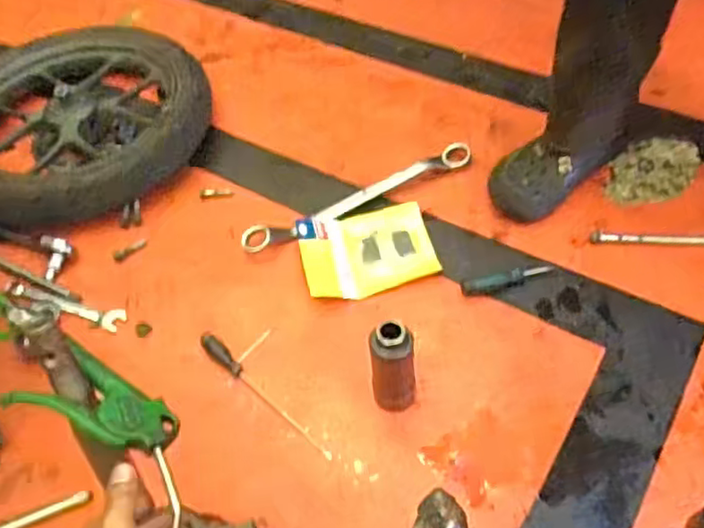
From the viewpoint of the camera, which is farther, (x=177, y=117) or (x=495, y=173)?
(x=177, y=117)

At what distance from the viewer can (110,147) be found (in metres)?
1.171

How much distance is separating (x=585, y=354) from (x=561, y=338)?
3.7cm

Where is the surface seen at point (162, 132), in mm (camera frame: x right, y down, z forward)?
(-341, -238, 1168)

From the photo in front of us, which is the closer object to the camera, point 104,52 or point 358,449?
point 358,449

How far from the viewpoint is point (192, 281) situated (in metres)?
0.985

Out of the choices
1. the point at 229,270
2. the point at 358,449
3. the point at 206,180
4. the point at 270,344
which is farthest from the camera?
the point at 206,180

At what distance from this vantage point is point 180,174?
1.125 metres

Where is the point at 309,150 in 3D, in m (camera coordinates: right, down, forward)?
(-0.080, -0.212, 1.213)

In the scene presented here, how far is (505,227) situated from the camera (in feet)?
3.353

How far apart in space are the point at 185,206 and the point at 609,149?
711 mm

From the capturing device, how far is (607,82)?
0.988 m

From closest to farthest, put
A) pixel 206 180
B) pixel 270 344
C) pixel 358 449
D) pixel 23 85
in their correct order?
pixel 358 449
pixel 270 344
pixel 206 180
pixel 23 85

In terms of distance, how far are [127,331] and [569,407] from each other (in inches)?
24.25

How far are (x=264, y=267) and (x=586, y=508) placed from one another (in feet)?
1.793

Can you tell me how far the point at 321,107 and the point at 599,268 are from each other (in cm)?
63.0

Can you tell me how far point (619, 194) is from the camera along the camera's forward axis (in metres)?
1.064

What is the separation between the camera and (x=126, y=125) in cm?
119.1

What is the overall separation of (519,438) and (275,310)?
378mm

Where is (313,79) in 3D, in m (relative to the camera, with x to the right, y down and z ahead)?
(-0.080, -0.382, 1.339)

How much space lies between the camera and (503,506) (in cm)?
74.6

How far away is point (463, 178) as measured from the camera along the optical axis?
108.8 cm

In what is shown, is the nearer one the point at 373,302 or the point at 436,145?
the point at 373,302
